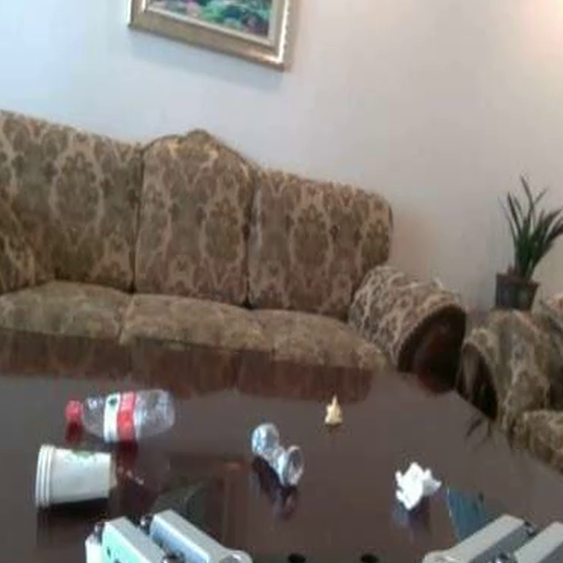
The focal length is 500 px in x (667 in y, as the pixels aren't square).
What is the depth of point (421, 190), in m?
2.969
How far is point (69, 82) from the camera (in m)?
2.414
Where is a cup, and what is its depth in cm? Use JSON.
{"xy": [70, 475], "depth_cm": 73.3}
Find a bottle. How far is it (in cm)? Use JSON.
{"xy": [134, 415], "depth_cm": 91.7}
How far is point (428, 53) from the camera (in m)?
2.843
